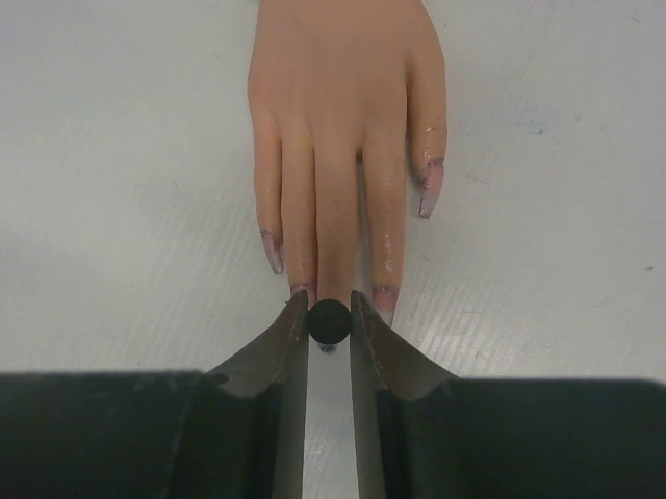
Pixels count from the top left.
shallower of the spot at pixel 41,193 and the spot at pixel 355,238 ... the spot at pixel 355,238
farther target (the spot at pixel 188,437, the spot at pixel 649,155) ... the spot at pixel 649,155
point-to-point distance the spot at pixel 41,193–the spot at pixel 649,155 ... 29.1 cm
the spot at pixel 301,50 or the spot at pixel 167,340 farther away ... the spot at pixel 167,340
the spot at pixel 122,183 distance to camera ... 19.9 cm
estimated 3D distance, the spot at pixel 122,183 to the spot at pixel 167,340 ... 8.0 cm
